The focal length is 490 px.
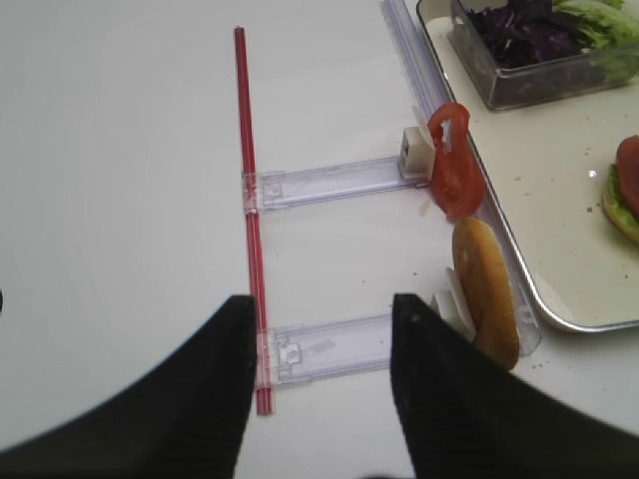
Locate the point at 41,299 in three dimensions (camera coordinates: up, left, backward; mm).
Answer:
(-59, 200, -353)

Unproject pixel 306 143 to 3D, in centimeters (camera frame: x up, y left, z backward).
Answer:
(6.4, 1.3, -42.3)

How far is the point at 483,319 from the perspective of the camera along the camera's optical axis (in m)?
0.262

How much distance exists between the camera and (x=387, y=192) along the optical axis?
0.389m

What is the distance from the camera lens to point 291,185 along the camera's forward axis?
1.304 feet

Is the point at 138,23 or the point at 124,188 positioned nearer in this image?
the point at 124,188

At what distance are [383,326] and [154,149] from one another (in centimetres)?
24.9

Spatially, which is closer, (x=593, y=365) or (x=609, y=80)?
(x=593, y=365)

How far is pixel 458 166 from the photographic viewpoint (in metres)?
0.352

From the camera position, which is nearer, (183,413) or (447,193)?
(183,413)

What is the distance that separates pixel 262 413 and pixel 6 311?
0.212 meters

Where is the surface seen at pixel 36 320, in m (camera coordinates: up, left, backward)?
(-0.073, 0.199, -0.345)

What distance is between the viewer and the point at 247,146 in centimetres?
42.3

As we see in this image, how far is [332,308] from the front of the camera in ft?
1.106

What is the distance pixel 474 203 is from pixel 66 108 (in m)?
0.375

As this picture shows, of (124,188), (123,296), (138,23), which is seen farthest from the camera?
(138,23)

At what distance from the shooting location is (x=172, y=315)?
34.0cm

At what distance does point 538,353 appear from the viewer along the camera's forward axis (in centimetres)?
31.3

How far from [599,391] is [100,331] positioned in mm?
324

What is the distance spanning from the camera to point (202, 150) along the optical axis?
1.385ft

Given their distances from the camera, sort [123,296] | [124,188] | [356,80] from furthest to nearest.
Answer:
[356,80] > [124,188] > [123,296]

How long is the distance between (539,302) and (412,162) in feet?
0.438

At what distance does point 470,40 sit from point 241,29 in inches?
9.00
